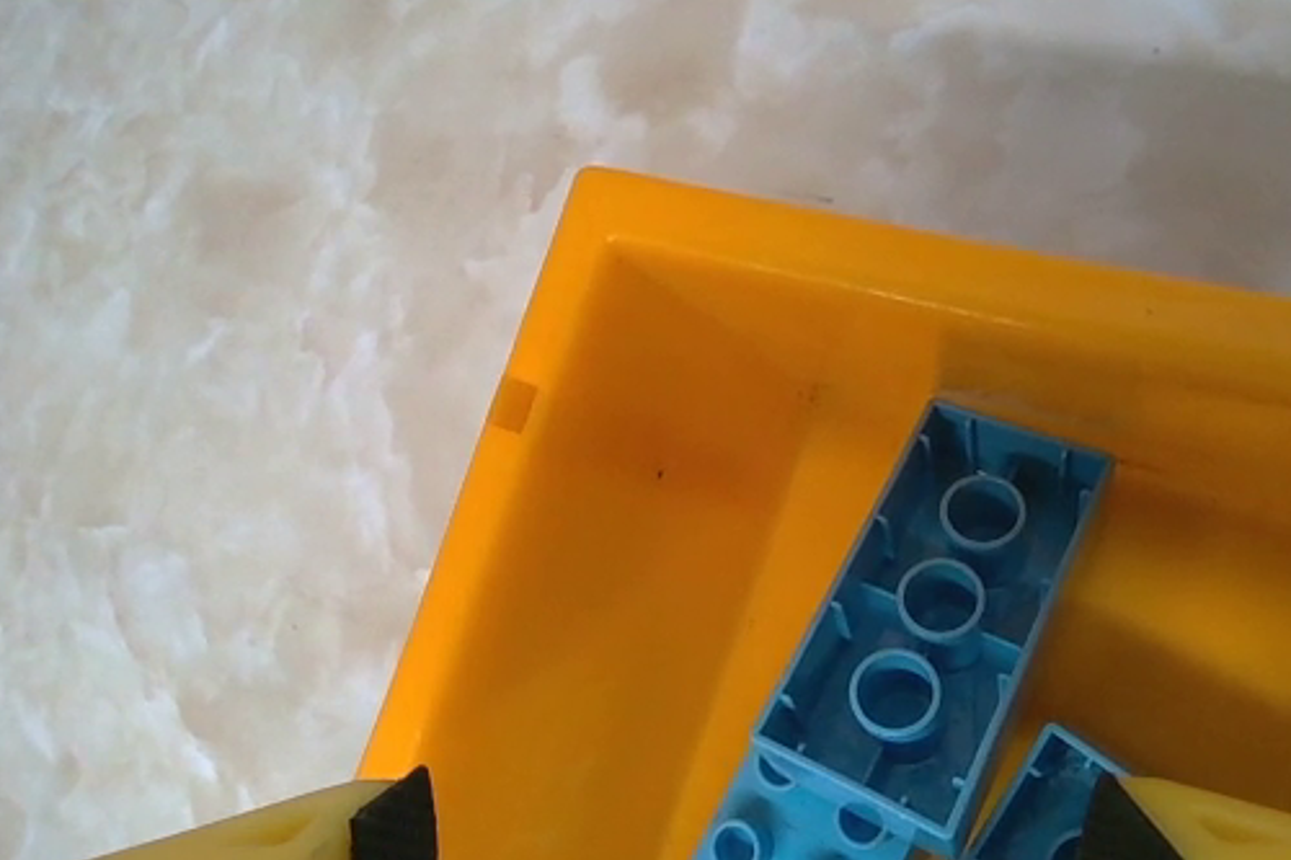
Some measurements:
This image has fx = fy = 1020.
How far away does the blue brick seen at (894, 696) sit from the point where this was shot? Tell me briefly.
Maybe 15.2 cm.
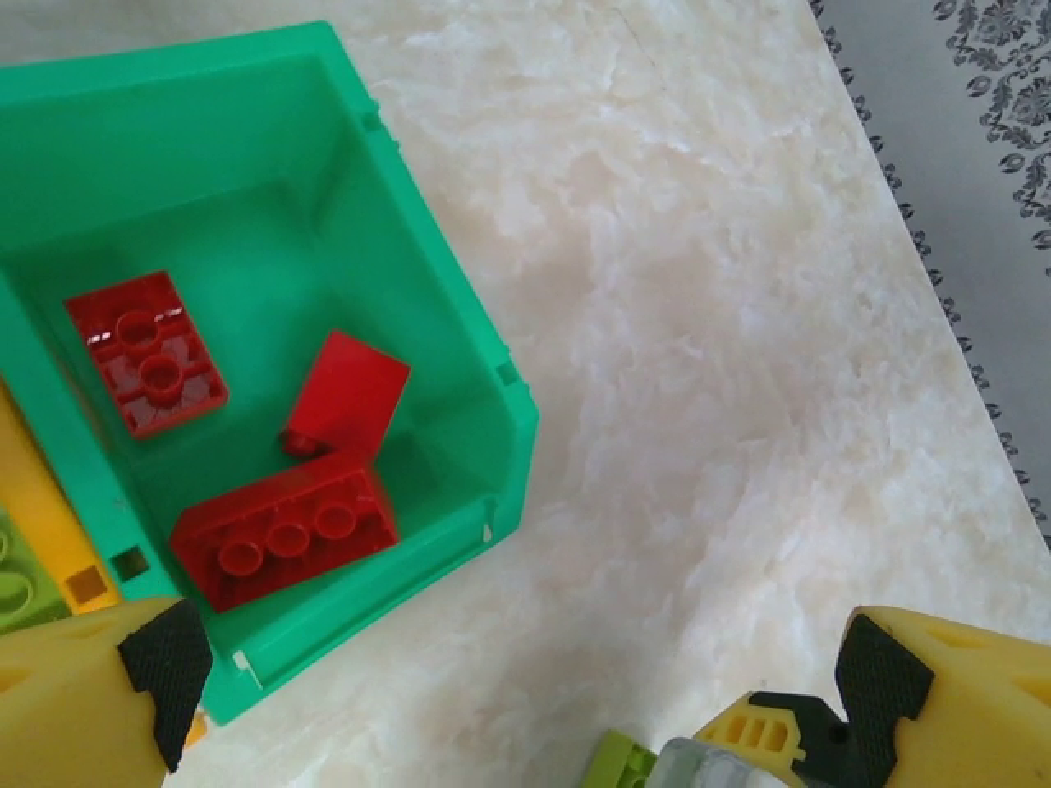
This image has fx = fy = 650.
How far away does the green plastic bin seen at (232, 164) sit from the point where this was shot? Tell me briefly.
Maybe 24.0 cm.
